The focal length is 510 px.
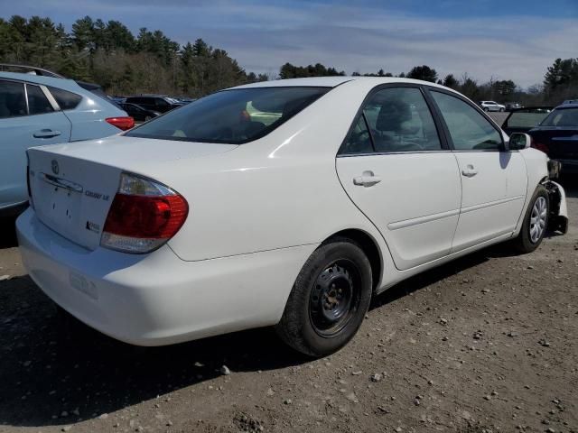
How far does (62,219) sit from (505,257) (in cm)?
392

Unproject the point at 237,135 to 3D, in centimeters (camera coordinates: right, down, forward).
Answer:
(-28, -44, 275)

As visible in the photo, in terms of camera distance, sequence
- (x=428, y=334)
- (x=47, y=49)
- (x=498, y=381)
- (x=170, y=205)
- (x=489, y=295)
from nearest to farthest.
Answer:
(x=170, y=205) < (x=498, y=381) < (x=428, y=334) < (x=489, y=295) < (x=47, y=49)

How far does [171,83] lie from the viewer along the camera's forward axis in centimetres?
7306

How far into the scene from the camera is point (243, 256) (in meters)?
2.35

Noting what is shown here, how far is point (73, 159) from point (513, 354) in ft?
8.76

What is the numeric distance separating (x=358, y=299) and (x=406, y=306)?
2.63ft

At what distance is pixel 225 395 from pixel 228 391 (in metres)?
0.04

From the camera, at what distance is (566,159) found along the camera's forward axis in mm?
8016

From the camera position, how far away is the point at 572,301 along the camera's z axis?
3.79 meters

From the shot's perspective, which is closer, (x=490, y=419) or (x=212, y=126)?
(x=490, y=419)

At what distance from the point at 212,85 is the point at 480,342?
241ft

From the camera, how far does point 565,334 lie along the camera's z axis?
325 centimetres

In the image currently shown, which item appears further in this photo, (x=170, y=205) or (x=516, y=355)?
(x=516, y=355)

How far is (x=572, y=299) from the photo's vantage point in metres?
3.84

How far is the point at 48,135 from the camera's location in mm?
4820

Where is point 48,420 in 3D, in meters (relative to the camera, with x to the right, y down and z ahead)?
(-1.11, 0.94, 2.34)

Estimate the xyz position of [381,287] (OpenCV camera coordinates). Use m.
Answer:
(0.58, 0.44, 3.19)

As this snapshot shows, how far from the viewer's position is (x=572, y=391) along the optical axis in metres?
2.60

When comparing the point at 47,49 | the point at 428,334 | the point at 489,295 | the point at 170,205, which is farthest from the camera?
the point at 47,49

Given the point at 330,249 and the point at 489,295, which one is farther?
the point at 489,295

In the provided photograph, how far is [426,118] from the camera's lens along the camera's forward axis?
11.8 feet

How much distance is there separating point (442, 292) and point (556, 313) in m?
0.79
